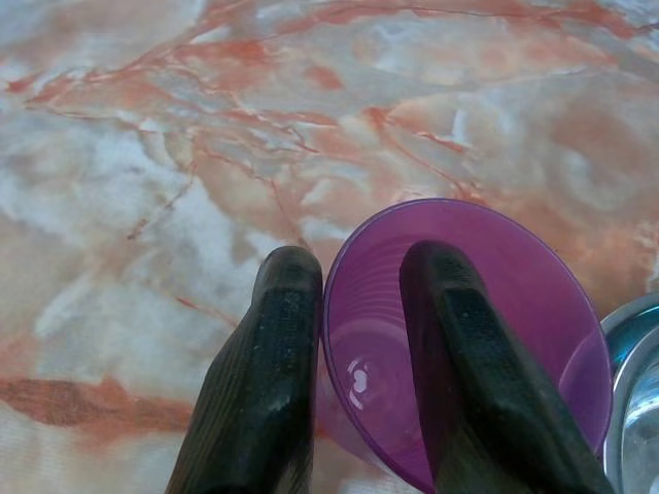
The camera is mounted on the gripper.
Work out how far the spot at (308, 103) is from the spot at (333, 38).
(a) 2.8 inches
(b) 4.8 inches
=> a
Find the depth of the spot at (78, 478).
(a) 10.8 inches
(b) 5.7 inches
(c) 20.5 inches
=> b
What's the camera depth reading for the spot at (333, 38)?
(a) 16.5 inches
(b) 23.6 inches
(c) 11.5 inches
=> c
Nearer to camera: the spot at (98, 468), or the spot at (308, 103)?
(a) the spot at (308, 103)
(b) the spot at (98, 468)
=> b
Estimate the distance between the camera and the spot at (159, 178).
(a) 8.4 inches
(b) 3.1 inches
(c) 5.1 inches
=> a
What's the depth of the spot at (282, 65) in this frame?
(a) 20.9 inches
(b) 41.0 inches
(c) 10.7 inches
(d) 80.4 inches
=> c
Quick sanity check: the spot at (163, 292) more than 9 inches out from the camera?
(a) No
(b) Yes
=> a
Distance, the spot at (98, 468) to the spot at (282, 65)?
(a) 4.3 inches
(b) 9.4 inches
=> b
